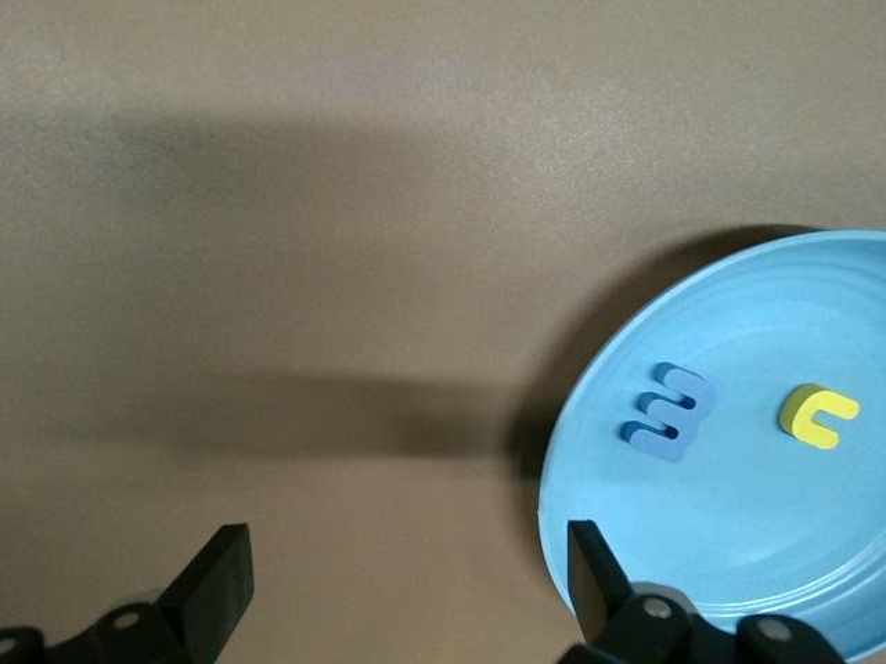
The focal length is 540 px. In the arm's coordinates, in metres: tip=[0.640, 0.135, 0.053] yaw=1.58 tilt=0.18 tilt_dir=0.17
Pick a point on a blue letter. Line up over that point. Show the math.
Blue letter: pixel (667, 411)
Going straight down, the gripper lands at: (413, 442)
Error right in the image ≈ 0.099 m
Error up in the image ≈ 0.014 m
Image right, in the arm's axes = (cos(yaw), sin(yaw)) = (cos(1.58), sin(1.58)) = (-0.009, 1.000)
Image up, in the arm's axes = (-sin(yaw), cos(yaw)) = (-1.000, -0.009)
Move = error right × image right + error up × image up = 0.099 × (-0.009, 1.000) + 0.014 × (-1.000, -0.009) = (-0.015, 0.099) m
Goal = tip + move = (0.640, 0.135) + (-0.015, 0.099) = (0.625, 0.234) m
Distance to move = √((-0.015)² + 0.099²) = 0.100 m
Lined up already (within 0.02 m)? 0.100 ≥ 0.02, so no
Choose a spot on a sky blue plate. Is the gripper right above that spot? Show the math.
Sky blue plate: pixel (746, 554)
Going straight down, the gripper lands at: (413, 442)
Error right in the image ≈ 0.146 m
Error up in the image ≈ -0.060 m
Image right, in the arm's axes = (cos(yaw), sin(yaw)) = (cos(1.58), sin(1.58)) = (-0.009, 1.000)
Image up, in the arm's axes = (-sin(yaw), cos(yaw)) = (-1.000, -0.009)
Move = error right × image right + error up × image up = 0.146 × (-0.009, 1.000) + (-0.060) × (-1.000, -0.009) = (0.059, 0.147) m
Goal = tip + move = (0.640, 0.135) + (0.059, 0.147) = (0.699, 0.282) m
Distance to move = √(0.059² + 0.147²) = 0.158 m
Lined up (within 0.02 m)? 0.158 ≥ 0.02, so no
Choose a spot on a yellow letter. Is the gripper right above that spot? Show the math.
Yellow letter: pixel (799, 412)
Going straight down, the gripper lands at: (413, 442)
Error right in the image ≈ 0.153 m
Error up in the image ≈ 0.011 m
Image right, in the arm's axes = (cos(yaw), sin(yaw)) = (cos(1.58), sin(1.58)) = (-0.009, 1.000)
Image up, in the arm's axes = (-sin(yaw), cos(yaw)) = (-1.000, -0.009)
Move = error right × image right + error up × image up = 0.153 × (-0.009, 1.000) + 0.011 × (-1.000, -0.009) = (-0.012, 0.153) m
Goal = tip + move = (0.640, 0.135) + (-0.012, 0.153) = (0.628, 0.288) m
Distance to move = √((-0.012)² + 0.153²) = 0.153 m
Lined up (within 0.02 m)? 0.153 ≥ 0.02, so no
